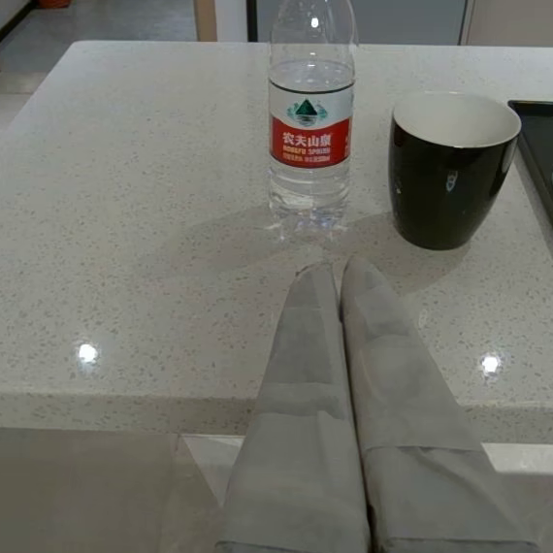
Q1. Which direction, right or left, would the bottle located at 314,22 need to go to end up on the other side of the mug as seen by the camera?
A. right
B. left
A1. A

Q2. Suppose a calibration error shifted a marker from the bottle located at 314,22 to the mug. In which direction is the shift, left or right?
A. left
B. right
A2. B

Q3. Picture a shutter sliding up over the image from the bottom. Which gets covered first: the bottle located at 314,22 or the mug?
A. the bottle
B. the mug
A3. B

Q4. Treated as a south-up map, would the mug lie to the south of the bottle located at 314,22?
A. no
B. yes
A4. A

